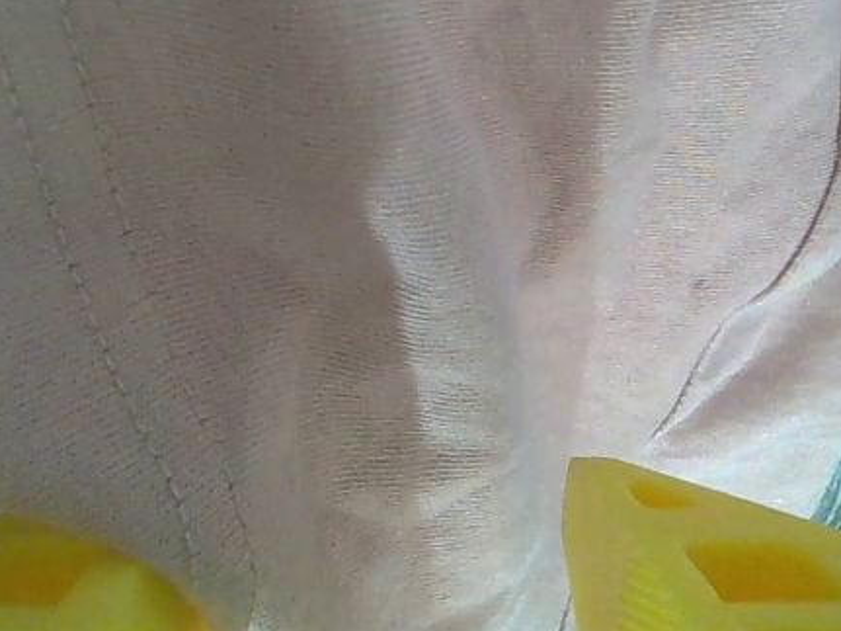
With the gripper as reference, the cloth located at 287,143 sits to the left.
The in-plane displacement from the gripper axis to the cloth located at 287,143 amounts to 0.011 m to the left and 0.044 m up.
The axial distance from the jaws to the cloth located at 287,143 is 0.005 m.
